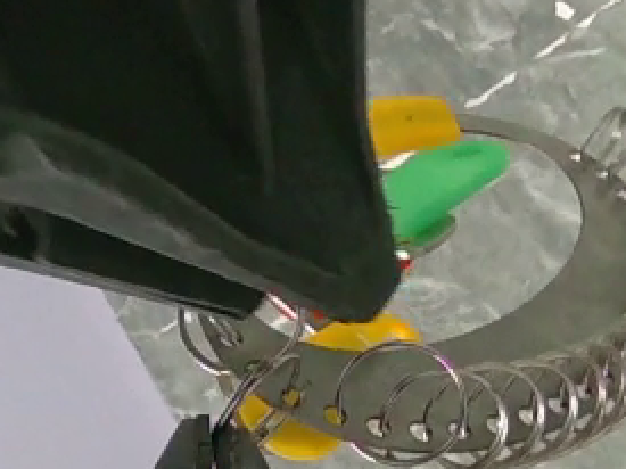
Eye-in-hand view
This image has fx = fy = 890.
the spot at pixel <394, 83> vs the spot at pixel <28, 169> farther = the spot at pixel <394, 83>
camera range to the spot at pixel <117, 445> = 69.4 centimetres
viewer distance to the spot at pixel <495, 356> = 17.3 centimetres
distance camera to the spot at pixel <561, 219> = 41.5 centimetres
